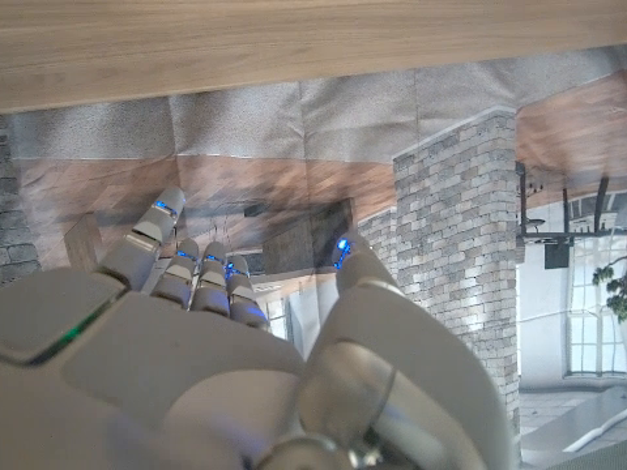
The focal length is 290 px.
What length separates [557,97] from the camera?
676mm

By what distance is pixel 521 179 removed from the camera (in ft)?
2.226

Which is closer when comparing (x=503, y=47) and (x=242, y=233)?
(x=242, y=233)

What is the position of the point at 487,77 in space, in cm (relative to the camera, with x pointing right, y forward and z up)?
(32.6, 62.3, 27.8)

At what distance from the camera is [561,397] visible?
0.752 meters

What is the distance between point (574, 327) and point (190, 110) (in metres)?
0.916

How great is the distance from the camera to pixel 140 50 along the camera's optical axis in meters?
0.306

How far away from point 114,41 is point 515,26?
1.784ft

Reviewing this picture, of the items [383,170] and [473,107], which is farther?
[473,107]

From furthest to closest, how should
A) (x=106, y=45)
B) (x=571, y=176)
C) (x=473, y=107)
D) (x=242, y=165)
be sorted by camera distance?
(x=571, y=176) → (x=473, y=107) → (x=242, y=165) → (x=106, y=45)

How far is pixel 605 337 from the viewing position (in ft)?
2.561

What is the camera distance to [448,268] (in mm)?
632

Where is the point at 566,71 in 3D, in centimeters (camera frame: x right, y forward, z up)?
(49.7, 67.9, 30.4)

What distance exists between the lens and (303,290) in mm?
528

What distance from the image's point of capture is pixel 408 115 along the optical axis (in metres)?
0.575

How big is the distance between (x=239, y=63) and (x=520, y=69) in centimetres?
56.5

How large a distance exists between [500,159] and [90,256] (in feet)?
2.580

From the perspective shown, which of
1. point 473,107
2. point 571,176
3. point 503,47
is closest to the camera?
point 503,47

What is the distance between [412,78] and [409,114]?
0.057 m

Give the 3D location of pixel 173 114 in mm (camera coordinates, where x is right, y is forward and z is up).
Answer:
(-223, 432, 176)

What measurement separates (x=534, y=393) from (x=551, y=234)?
12.99 inches

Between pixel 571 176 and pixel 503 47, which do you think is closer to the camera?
pixel 503 47

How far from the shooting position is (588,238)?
74.1 centimetres
